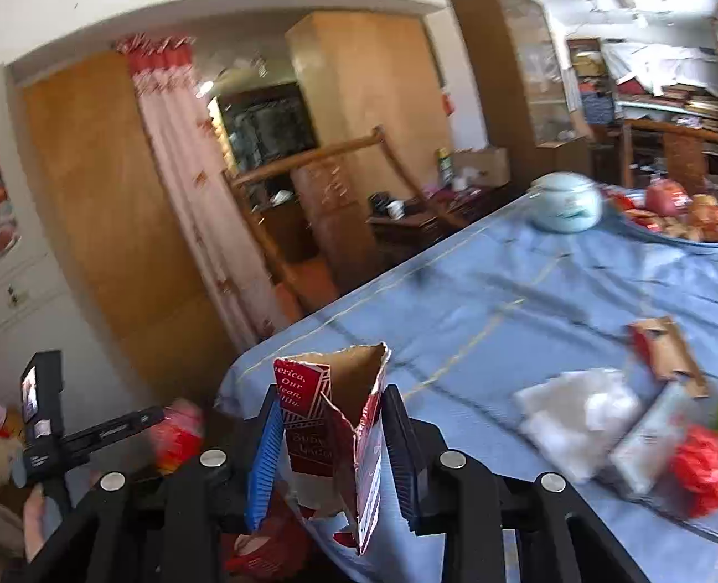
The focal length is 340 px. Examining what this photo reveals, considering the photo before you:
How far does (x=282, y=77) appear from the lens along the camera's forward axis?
125.30 inches

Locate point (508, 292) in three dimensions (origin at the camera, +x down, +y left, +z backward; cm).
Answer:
(-0.1, -18.2, -38.9)

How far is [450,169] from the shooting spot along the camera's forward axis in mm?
2333

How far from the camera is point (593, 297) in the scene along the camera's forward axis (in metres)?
0.338

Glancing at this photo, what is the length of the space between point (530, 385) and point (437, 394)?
83 millimetres

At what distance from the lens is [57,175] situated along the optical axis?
3.202 feet

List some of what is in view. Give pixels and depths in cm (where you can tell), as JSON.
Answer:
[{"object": "white plastic bag", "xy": [582, 413], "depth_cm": 19.9}, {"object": "red crumpled wad", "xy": [701, 463]}, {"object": "torn brown card", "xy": [665, 352]}, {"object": "pale teal jar", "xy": [568, 203], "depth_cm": 46.1}]

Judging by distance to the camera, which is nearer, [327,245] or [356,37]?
[327,245]

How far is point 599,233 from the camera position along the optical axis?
1.551ft

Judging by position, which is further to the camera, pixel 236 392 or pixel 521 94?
pixel 521 94

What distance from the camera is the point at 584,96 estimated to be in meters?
3.332

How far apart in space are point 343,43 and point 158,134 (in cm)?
123.9

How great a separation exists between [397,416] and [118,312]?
164.8 centimetres

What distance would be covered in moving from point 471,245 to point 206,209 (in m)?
1.322

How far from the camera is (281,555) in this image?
1.236 ft

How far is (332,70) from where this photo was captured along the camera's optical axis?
1708 millimetres

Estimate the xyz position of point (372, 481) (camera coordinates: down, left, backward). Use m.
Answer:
(0.065, -0.006, -0.104)

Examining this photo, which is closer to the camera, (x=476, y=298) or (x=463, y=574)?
(x=463, y=574)
